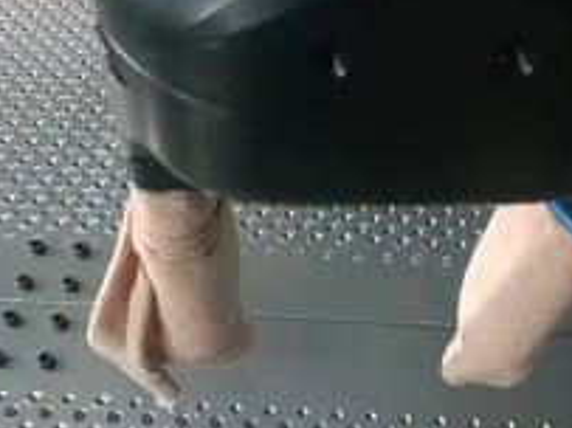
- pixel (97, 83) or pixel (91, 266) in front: pixel (91, 266)
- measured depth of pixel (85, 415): 20 inches
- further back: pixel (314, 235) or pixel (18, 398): pixel (314, 235)
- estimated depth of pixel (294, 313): 22 inches
